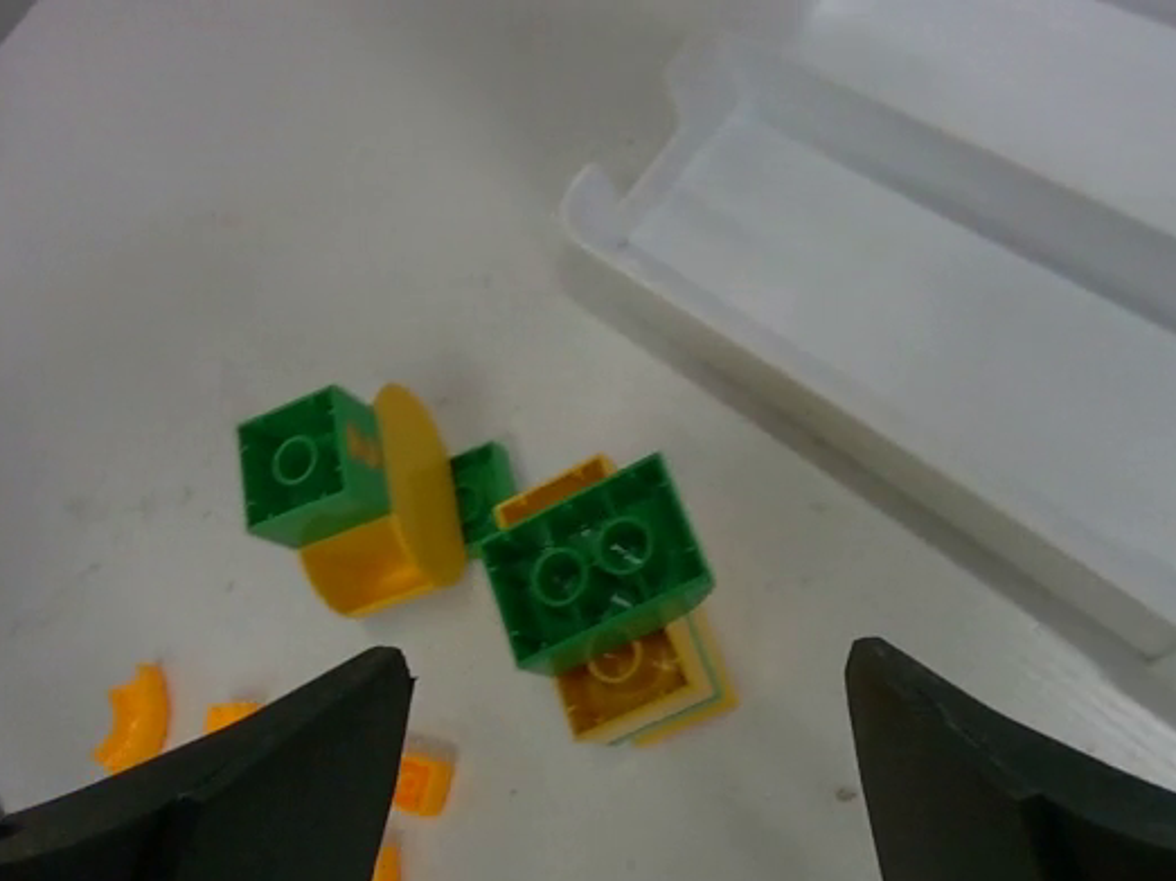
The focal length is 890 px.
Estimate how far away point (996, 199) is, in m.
0.242
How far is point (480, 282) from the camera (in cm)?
30.8
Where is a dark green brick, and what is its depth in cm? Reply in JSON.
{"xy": [480, 472], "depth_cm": 27.9}
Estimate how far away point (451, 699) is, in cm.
27.2
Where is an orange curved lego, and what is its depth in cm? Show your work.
Pixel: (140, 704)
Edges: (113, 713), (168, 726)
Span in the image = sqrt((168 - 113)**2 + (726 - 713)**2) = 57 px
Actual span ~ 2.0 cm
Distance = focal length * actual span / span in the image = 890 * 2.0 / 57 = 31.2 cm
